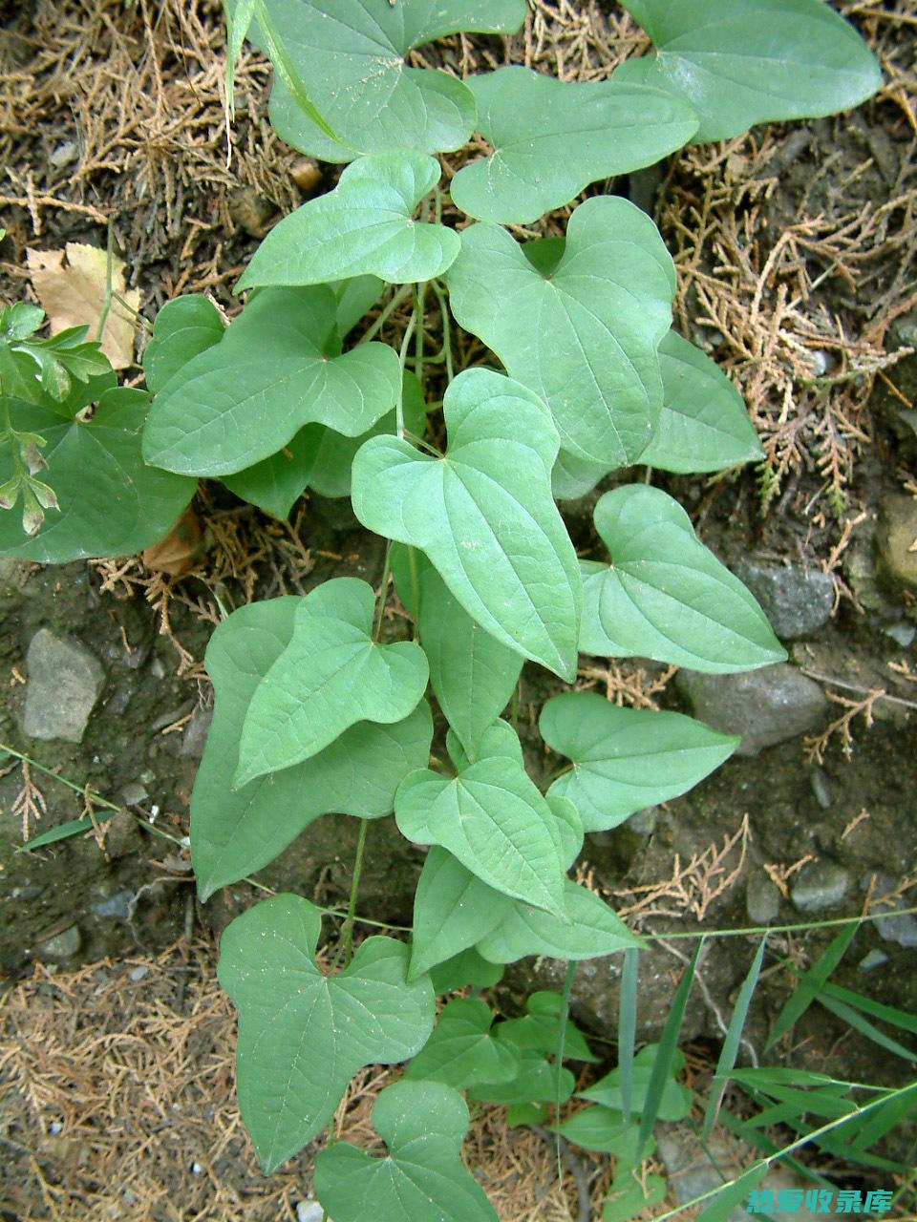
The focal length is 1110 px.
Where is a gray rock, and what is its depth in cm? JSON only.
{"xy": [757, 704], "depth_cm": 35.8}
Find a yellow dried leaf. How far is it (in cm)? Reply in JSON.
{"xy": [84, 296], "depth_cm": 33.6}
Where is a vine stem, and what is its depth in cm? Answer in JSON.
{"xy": [352, 902], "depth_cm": 31.9}
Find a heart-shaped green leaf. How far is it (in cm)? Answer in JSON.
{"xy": [484, 516], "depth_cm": 26.3}
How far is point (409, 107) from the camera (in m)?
0.30
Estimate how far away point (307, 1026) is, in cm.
30.0
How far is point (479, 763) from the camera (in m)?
0.29
